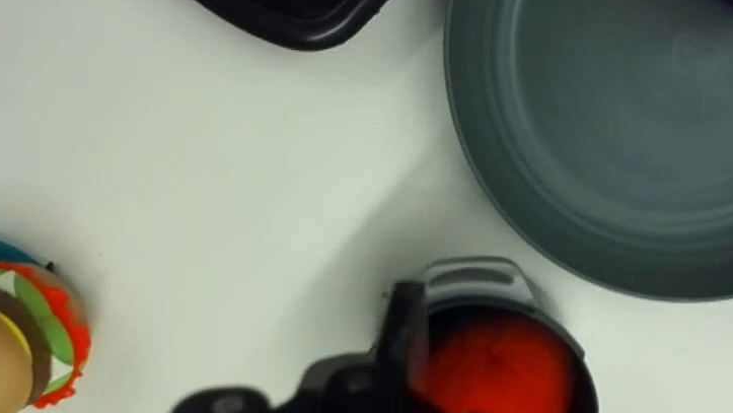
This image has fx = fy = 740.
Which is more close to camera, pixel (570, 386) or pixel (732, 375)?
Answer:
Pixel (570, 386).
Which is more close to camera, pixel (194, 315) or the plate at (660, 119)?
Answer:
The plate at (660, 119).
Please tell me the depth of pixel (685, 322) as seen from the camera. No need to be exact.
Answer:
40 centimeters.
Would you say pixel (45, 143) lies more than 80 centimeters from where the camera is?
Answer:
No.
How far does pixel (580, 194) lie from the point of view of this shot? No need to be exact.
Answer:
39 centimeters.
